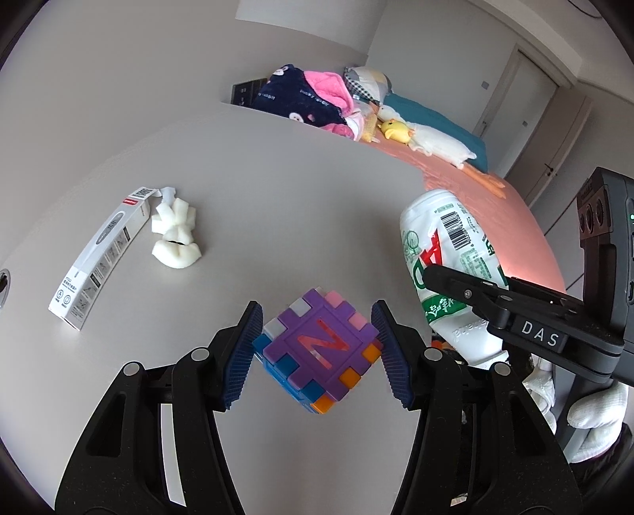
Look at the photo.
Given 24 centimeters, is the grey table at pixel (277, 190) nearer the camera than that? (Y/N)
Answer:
N.
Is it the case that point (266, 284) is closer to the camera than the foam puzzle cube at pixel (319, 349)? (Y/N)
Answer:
N.
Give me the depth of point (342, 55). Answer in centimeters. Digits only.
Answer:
123.0
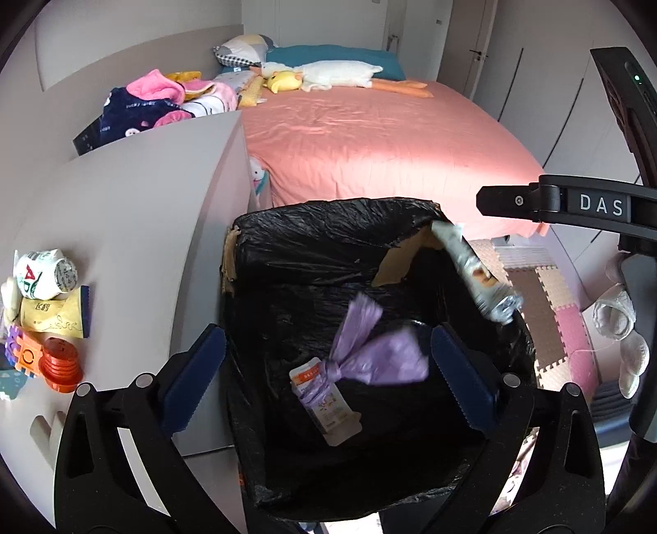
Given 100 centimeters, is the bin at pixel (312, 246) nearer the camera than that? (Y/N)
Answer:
Y.
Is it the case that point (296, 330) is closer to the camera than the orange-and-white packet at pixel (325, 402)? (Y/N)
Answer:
N.
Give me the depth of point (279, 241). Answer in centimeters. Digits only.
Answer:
36.9
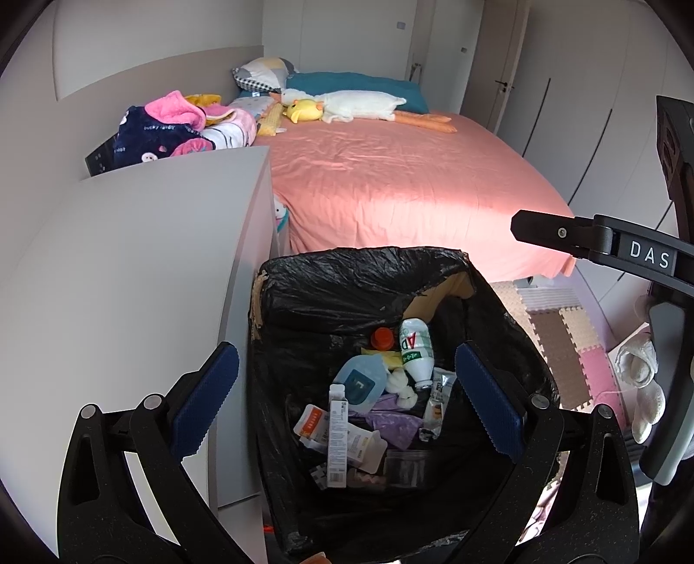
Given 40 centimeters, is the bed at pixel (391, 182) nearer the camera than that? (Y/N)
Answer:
N.
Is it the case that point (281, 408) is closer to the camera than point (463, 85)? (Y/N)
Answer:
Y.
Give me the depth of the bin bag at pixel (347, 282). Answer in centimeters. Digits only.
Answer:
39.1
